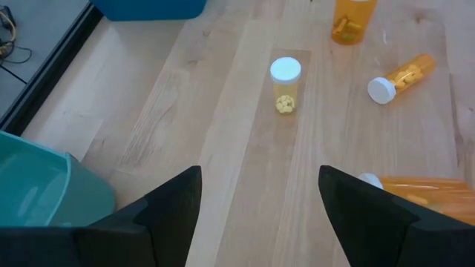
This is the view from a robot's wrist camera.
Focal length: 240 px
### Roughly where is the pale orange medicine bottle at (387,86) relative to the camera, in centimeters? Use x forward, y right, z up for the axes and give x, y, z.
(22.3, 13.8, 4.6)

